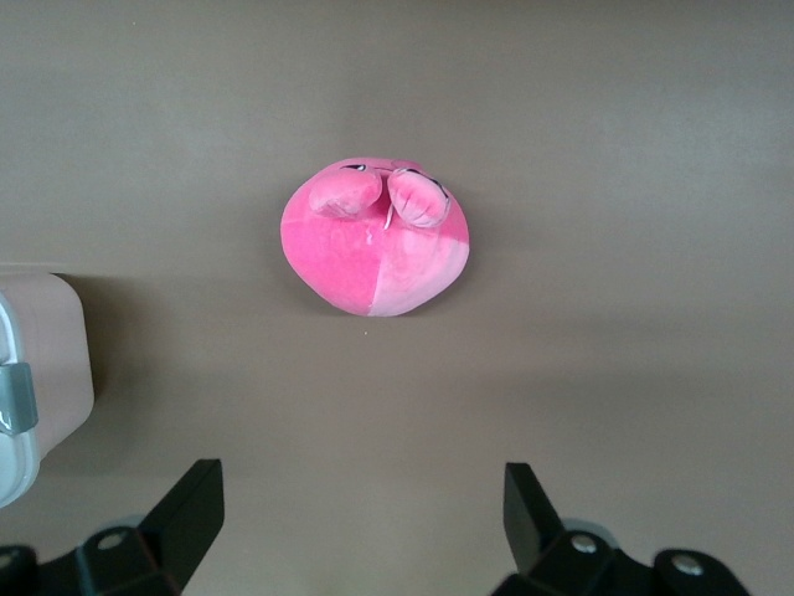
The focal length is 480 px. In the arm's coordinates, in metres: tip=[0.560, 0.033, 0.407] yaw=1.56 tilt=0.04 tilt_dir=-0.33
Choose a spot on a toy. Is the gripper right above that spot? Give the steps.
Toy: pixel (375, 236)
Where the gripper would land: (390, 311)
Gap right in the image ~ -0.011 m
Gap up in the image ~ 0.074 m
Image right, in the arm's axes = (cos(yaw), sin(yaw)) = (cos(1.56), sin(1.56)) = (0.011, 1.000)
Image up, in the arm's axes = (-sin(yaw), cos(yaw)) = (-1.000, 0.011)
Move = gap right * image right + gap up * image up = -0.011 * (0.011, 1.000) + 0.074 * (-1.000, 0.011) = (-0.074, -0.010) m
Target = tip + move = (0.560, 0.033) + (-0.074, -0.010) = (0.486, 0.023) m
Length of the move = sqrt((-0.074)**2 + (-0.010)**2) = 0.075 m
Lined up (within 0.02 m)? 0.075 >= 0.02, so no
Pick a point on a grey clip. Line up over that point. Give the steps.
Grey clip: pixel (14, 396)
Where the gripper would land: (390, 311)
Gap right in the image ~ -0.334 m
Gap up in the image ~ -0.064 m
Image right, in the arm's axes = (cos(yaw), sin(yaw)) = (cos(1.56), sin(1.56)) = (0.011, 1.000)
Image up, in the arm's axes = (-sin(yaw), cos(yaw)) = (-1.000, 0.011)
Move = gap right * image right + gap up * image up = -0.334 * (0.011, 1.000) + (-0.064) * (-1.000, 0.011) = (0.060, -0.335) m
Target = tip + move = (0.560, 0.033) + (0.060, -0.335) = (0.620, -0.302) m
Length of the move = sqrt(0.060**2 + (-0.335)**2) = 0.340 m
Lined up before the move (within 0.02 m)? 0.340 >= 0.02, so no
